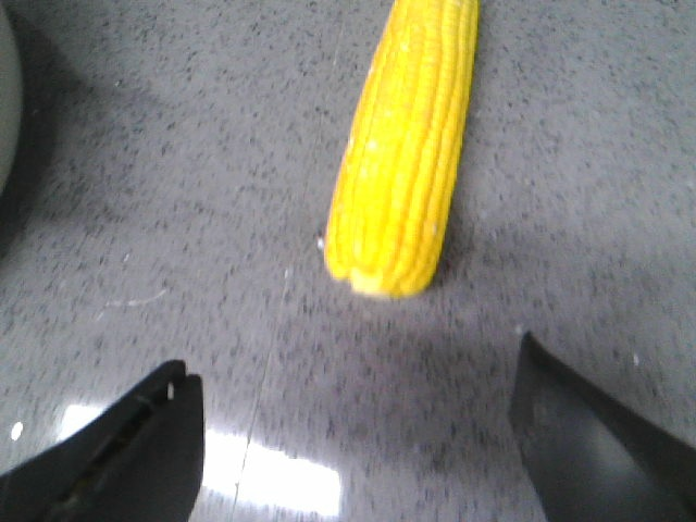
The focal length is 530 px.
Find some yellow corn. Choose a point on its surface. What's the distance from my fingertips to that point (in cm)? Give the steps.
Where the fingertips would meet: pixel (358, 395), depth ~ 11.7 cm
Yellow corn: pixel (397, 176), depth ~ 22.3 cm
Ahead = object depth - fingertip depth = 22.3 - 11.7 = 10.6 cm
Right of the fingertips ~ 1.9 cm
Down from the fingertips ~ -6.2 cm
Straight-line distance = sqrt(ahead**2 + right**2 + down**2) = sqrt(10.6**2 + 1.9**2 + (-6.2)**2) = 12.4 cm
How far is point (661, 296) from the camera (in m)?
0.252
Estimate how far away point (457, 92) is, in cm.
23.9
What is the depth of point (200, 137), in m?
0.278
